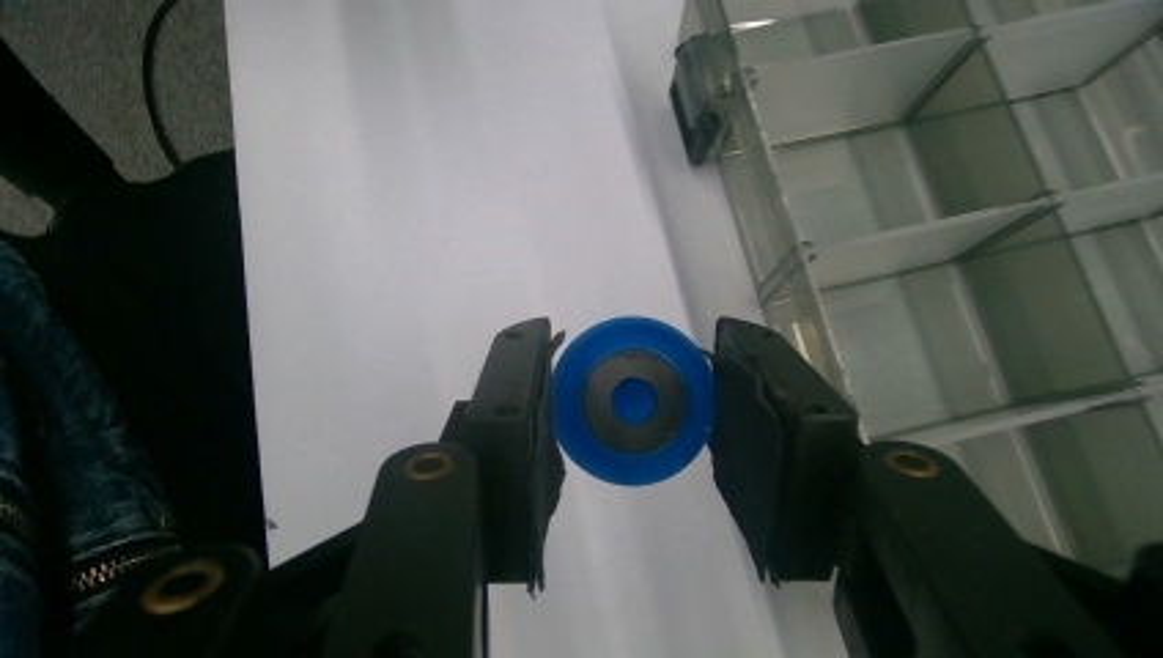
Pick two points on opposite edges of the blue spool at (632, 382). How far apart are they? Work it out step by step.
Physical size ≈ 2.5 cm
Edges: (632, 319), (632, 483)
Size in the image = 483 - 319 = 164 px
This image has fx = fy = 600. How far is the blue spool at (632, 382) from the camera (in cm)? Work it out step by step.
Depth = focal length · physical size / size in the image = 600 · 2.5 / 164 = 9.1 cm
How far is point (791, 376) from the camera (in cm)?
7.6
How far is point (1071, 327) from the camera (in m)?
0.145
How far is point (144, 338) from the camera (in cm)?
25.7
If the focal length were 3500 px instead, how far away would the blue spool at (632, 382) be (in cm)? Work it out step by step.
Depth = focal length · physical size / size in the image = 3500 · 2.5 / 164 = 53.4 cm
